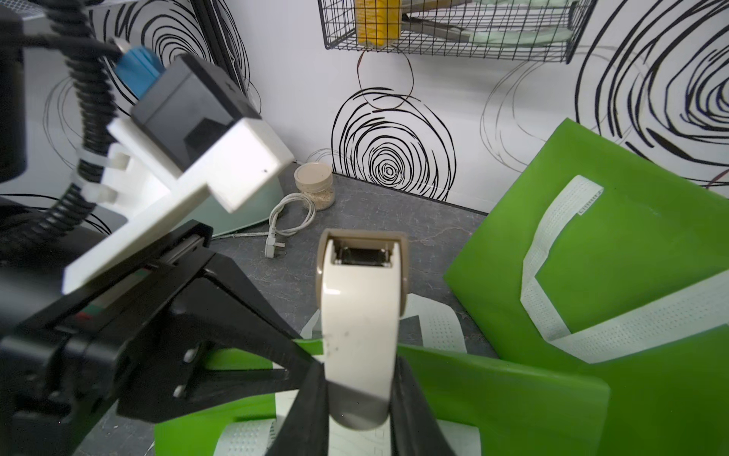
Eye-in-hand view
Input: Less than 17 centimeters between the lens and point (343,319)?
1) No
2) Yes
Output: 2)
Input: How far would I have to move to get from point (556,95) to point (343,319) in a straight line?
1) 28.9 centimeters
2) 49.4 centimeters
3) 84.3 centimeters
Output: 2)
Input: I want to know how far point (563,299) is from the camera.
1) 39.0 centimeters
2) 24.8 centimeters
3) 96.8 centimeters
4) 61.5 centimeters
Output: 2)
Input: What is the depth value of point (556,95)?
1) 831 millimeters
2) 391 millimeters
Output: 2)
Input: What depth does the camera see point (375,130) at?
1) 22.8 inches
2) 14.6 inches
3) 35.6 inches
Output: 1)
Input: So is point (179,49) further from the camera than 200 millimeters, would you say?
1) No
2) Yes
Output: 2)
